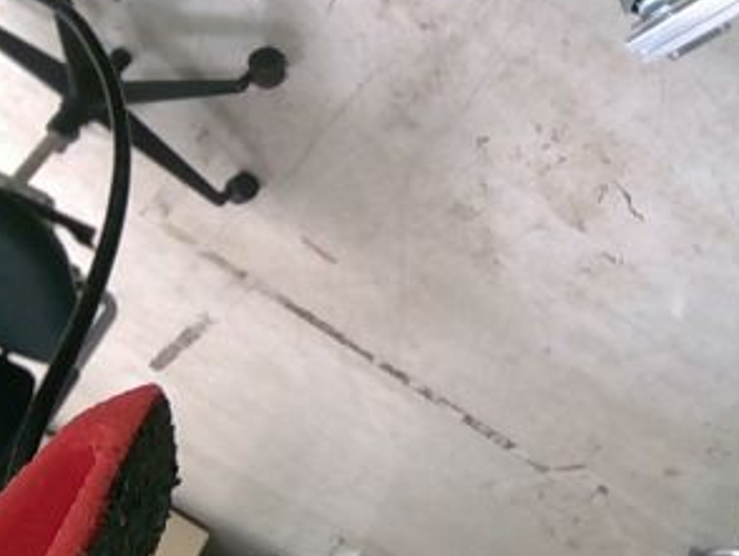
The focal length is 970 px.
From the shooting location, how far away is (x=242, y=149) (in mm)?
2017

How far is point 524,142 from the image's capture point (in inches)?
63.38

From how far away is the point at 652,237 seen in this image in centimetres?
166.4

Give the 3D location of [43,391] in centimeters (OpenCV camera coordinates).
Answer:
(-8.7, 3.0, 26.7)

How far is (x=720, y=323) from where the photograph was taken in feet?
5.874

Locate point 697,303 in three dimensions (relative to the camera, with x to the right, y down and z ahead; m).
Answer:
(0.602, 0.045, 1.766)

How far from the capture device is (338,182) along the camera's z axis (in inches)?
77.48

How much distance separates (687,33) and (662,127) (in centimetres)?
36.1

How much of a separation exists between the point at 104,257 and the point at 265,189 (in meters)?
1.836

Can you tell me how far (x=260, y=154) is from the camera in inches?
78.95

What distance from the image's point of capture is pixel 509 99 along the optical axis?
5.046 feet

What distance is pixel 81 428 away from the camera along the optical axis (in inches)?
3.63

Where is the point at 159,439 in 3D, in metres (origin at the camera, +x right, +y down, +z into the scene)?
(-0.021, 0.016, 0.099)

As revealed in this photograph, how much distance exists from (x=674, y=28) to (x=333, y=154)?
90.6 centimetres

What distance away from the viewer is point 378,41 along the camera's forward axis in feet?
5.140
